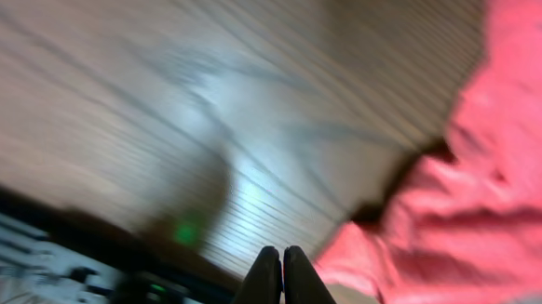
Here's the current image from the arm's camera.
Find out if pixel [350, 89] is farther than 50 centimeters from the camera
No.
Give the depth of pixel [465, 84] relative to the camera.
19.6 centimeters.
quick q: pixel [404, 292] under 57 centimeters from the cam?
Yes.
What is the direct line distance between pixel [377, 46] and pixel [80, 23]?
18.9 centimeters.
